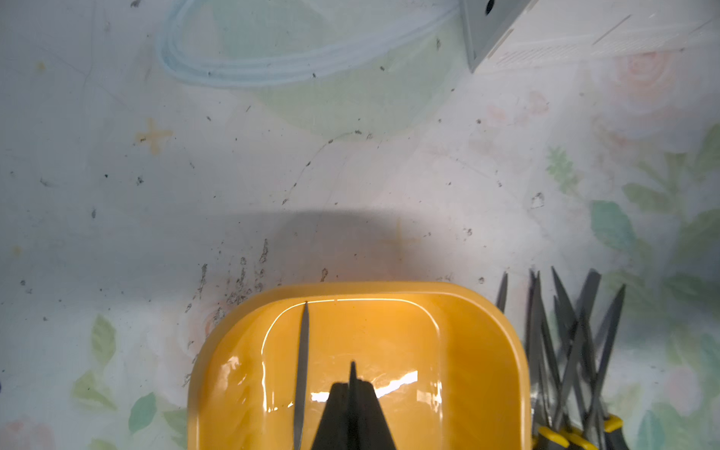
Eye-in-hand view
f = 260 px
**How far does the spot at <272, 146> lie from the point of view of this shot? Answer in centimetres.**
18.6 cm from the camera.

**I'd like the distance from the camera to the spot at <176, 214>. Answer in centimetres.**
The depth is 17.5 cm.

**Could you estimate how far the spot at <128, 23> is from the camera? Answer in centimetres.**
I'd estimate 18.0 cm.

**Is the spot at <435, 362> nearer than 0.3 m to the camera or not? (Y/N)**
Y

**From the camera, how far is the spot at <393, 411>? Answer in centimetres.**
Its depth is about 18.1 cm.

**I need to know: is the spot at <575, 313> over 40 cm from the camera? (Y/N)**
N

